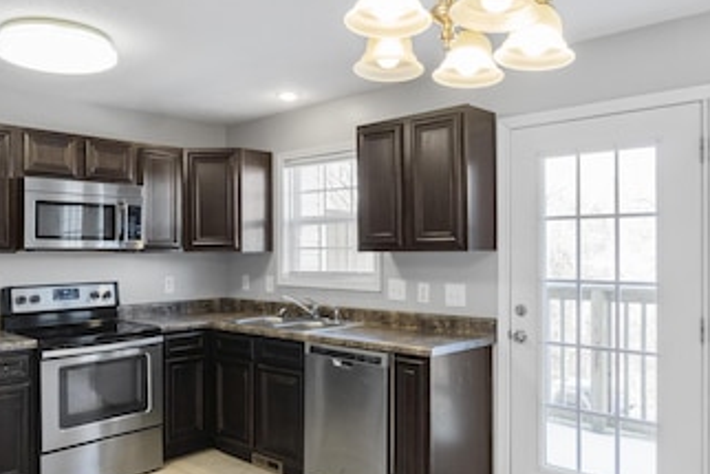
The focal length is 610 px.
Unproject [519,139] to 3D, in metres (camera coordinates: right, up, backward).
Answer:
(0.90, 0.53, -3.45)

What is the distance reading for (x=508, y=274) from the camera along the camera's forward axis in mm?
3475

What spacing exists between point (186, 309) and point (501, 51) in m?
3.85

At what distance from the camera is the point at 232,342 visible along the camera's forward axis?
415 cm

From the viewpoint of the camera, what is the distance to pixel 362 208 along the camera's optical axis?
3.79m

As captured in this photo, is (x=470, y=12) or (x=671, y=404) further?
(x=671, y=404)

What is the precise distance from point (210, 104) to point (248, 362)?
192 centimetres

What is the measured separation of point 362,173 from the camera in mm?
3783

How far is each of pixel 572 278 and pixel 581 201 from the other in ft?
1.32

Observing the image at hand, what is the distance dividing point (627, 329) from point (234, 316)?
3020 millimetres

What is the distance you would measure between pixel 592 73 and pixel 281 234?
2505 millimetres

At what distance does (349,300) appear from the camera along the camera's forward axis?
14.1 feet

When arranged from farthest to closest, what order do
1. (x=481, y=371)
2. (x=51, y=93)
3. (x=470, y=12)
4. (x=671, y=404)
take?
1. (x=51, y=93)
2. (x=481, y=371)
3. (x=671, y=404)
4. (x=470, y=12)

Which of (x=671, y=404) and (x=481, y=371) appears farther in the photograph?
(x=481, y=371)

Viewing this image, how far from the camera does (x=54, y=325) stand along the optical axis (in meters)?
4.01

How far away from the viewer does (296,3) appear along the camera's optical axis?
2.76 m

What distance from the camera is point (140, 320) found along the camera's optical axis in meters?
4.50

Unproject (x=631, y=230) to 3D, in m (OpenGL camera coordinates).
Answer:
(1.35, 0.02, -3.07)

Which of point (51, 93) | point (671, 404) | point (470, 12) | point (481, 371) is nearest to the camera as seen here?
point (470, 12)

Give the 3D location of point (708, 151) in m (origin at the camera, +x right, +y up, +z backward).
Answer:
(1.59, 0.38, -2.85)

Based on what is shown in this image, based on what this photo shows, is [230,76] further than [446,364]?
Yes

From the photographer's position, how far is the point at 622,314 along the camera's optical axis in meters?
3.09

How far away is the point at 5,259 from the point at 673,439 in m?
3.99
